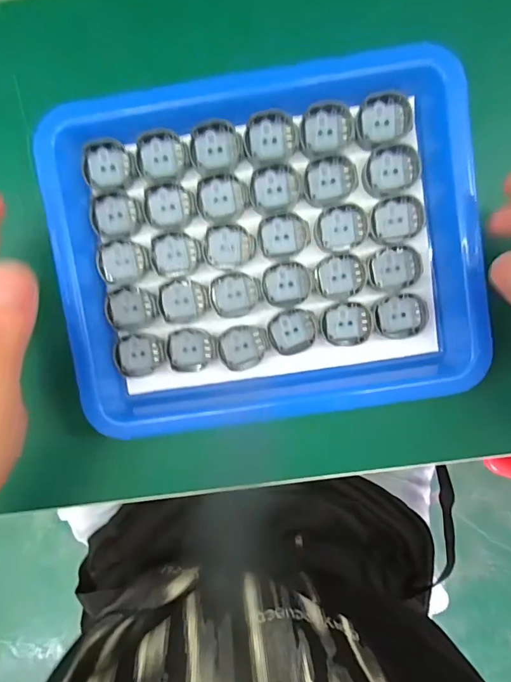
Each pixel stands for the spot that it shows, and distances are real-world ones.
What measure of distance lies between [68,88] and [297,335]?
0.723ft

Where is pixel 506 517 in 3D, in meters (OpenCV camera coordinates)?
(0.581, 0.408, 0.978)

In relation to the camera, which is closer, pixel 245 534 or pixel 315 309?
pixel 315 309

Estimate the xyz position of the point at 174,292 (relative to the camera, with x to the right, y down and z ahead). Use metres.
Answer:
(-0.045, -0.027, 0.235)

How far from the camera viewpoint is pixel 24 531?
98.9 cm

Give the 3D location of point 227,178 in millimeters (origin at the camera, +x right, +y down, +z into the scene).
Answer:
(-15, -88, 228)

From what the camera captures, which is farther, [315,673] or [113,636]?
[113,636]

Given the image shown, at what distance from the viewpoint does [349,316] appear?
9.20 inches

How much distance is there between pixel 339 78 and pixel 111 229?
14.1 cm

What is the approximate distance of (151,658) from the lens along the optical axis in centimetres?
21.1

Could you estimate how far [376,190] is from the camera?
22.8cm

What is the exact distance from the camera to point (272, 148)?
22.6 cm

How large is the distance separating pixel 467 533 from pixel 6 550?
1.071 meters

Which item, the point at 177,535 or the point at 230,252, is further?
the point at 177,535

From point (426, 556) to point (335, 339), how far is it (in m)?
0.239

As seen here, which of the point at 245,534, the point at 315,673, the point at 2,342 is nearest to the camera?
the point at 2,342

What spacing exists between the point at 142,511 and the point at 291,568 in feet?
0.454

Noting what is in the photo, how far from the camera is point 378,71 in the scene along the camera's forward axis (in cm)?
20.6

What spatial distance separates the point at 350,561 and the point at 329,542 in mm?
21

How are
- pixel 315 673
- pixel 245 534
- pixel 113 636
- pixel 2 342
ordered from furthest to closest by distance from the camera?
pixel 245 534, pixel 113 636, pixel 315 673, pixel 2 342

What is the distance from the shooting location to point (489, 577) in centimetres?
97.9

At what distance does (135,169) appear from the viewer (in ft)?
0.746

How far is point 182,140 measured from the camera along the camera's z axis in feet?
0.731
